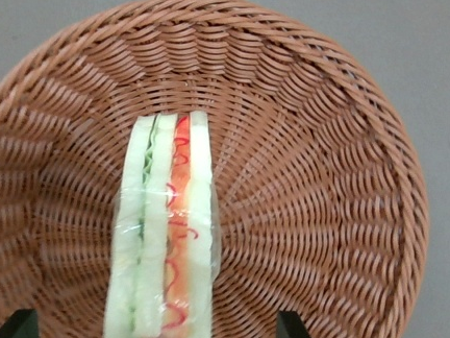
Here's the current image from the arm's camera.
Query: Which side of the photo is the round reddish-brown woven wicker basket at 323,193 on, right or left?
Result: right
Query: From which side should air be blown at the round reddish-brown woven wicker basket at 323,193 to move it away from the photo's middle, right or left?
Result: left
